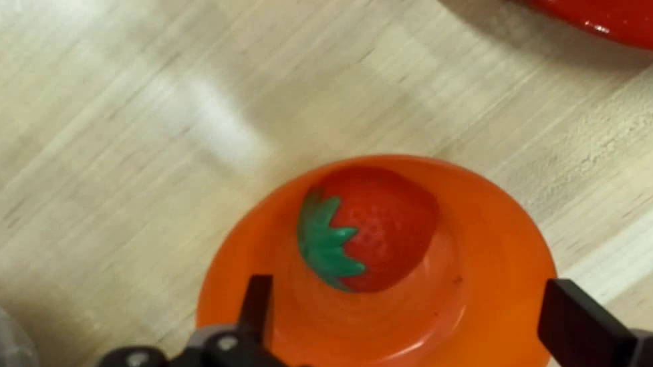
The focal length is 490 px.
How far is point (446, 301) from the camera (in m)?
0.202
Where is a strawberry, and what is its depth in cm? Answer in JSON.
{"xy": [367, 221], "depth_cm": 16.7}
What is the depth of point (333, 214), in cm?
17.0
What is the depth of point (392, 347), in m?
0.208
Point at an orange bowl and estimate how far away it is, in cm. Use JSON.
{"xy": [429, 343], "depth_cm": 20.6}
